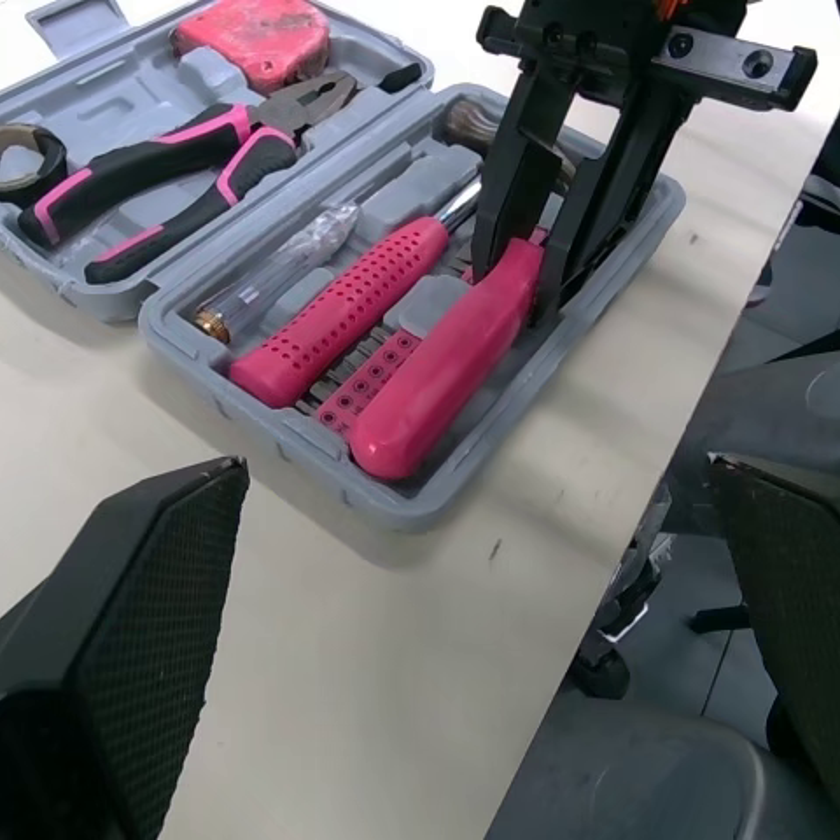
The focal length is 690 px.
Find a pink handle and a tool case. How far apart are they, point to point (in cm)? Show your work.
Pink handle: pixel (420, 401), depth ≈ 19.2 cm
Tool case: pixel (118, 88), depth ≈ 30.3 cm
Offset in the image plane ≈ 19.5 cm
Depth offset = 30.3 − 19.2 = 11.1 cm
Distance = √(offset in the image plane² + depth offset²) = √(19.5² + 11.1²) = 22.4 cm
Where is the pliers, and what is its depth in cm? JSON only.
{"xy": [249, 140], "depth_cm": 27.5}
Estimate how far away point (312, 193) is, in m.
0.259
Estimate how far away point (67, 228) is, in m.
0.251
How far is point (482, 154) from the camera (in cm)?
30.3
